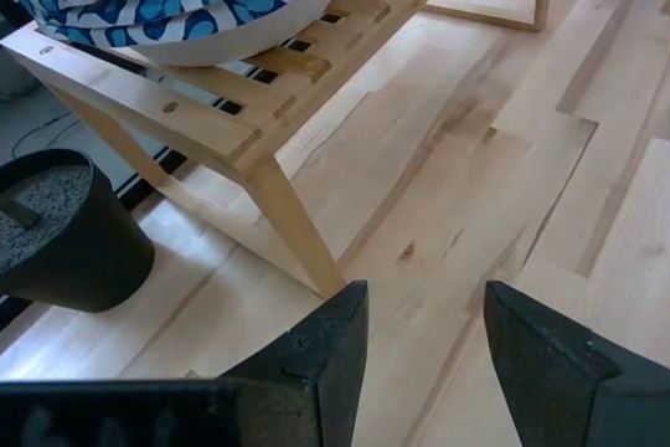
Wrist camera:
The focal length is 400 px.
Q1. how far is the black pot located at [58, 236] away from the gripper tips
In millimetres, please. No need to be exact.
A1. 283

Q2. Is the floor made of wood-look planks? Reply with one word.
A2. Yes

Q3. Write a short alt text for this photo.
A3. Two dark gripper fingers point toward a pale wooden floor beside a slatted wooden bench and a dark round container.

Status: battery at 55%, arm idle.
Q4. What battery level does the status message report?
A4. The status message reports a battery level of 55%.

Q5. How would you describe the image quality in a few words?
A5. Slightly soft, with natural-looking light

